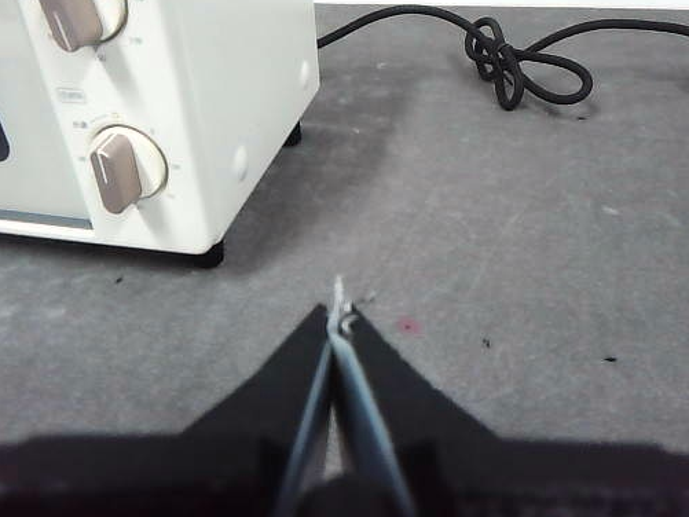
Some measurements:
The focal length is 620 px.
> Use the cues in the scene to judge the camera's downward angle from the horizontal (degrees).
39
